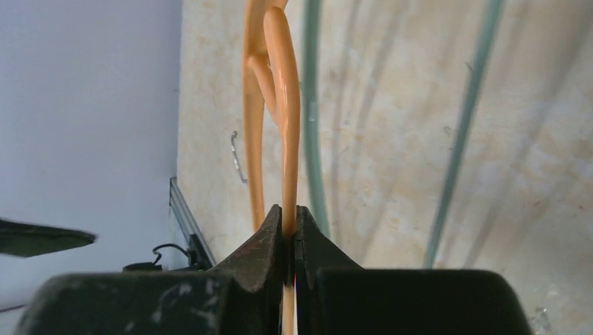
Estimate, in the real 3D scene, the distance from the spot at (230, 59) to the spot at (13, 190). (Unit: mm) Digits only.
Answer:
539
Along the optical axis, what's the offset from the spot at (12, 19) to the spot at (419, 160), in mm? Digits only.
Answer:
-337
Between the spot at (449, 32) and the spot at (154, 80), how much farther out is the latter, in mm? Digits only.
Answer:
499
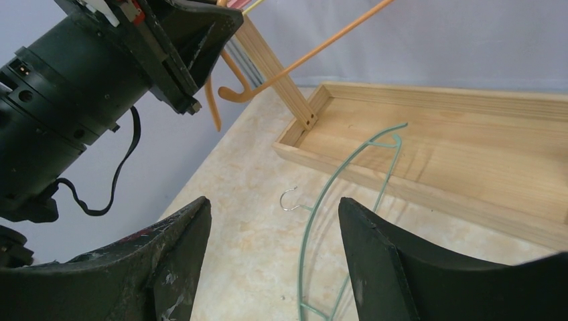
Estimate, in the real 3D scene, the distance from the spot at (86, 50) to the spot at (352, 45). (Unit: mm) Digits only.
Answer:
678
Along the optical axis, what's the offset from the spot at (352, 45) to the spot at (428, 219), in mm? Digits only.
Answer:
-245
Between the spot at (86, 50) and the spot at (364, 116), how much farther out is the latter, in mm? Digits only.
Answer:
540
